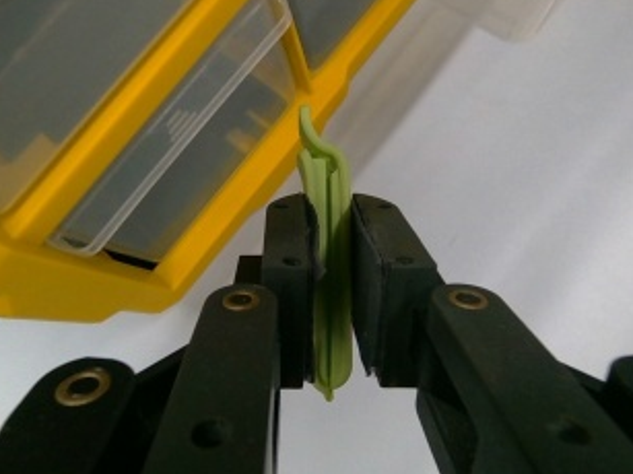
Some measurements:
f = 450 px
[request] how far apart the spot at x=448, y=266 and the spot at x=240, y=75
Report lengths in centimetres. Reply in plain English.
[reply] The segment joining the spot at x=448, y=266 and the spot at x=240, y=75 has a length of 13.5 centimetres.
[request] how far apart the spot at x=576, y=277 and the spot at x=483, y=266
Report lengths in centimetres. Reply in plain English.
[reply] The segment joining the spot at x=576, y=277 and the spot at x=483, y=266 has a length of 4.2 centimetres.
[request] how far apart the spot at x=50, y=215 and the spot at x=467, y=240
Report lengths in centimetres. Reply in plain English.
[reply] The segment joining the spot at x=50, y=215 and the spot at x=467, y=240 has a length of 18.1 centimetres.
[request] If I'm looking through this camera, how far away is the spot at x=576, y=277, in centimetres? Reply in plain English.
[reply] The camera's distance to the spot at x=576, y=277 comes out to 21.4 centimetres.
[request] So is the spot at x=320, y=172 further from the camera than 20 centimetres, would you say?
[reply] No
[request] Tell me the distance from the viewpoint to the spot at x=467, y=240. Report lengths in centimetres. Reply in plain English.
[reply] The camera depth at the spot at x=467, y=240 is 22.5 centimetres.
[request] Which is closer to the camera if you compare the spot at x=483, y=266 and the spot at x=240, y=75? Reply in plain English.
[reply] Looking at the spot at x=483, y=266 and the spot at x=240, y=75, the camera sits closer to the spot at x=240, y=75.
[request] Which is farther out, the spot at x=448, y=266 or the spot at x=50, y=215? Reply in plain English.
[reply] Measured from the camera, the farther of the spot at x=448, y=266 and the spot at x=50, y=215 is the spot at x=448, y=266.
